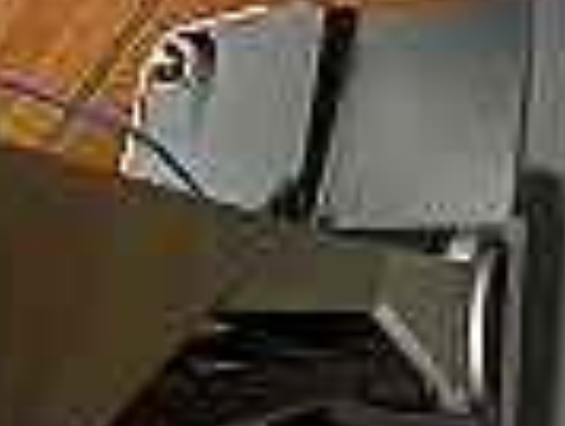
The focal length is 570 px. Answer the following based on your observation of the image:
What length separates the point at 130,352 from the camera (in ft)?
0.451

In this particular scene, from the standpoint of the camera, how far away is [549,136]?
0.402m

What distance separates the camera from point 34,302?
115mm

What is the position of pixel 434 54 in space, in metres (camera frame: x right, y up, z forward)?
(0.139, 0.145, 0.521)

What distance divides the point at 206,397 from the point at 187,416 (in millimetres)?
10

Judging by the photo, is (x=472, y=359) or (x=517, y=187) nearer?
(x=472, y=359)

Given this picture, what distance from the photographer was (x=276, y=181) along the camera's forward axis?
20.62 inches

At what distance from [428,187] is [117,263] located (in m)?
0.377

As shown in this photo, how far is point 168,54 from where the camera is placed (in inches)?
24.30

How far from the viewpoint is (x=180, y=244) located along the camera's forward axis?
0.149m

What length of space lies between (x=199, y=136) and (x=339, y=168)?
15.2 centimetres

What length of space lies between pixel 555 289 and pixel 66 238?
0.331 meters

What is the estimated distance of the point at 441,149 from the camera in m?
0.479

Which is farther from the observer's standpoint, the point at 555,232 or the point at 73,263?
the point at 555,232

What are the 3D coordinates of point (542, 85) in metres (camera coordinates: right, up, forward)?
(0.194, 0.095, 0.416)

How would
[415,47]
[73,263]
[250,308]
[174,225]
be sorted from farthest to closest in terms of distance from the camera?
1. [415,47]
2. [250,308]
3. [174,225]
4. [73,263]

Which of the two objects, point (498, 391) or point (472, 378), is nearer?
point (472, 378)

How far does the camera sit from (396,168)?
1.629ft

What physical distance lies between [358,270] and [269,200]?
27.7cm

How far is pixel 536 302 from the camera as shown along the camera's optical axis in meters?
0.359

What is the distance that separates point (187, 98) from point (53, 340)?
0.512m

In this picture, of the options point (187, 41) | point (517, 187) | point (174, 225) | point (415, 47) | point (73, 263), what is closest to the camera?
point (73, 263)

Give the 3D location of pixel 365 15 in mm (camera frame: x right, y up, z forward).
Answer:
(83, 195, 576)
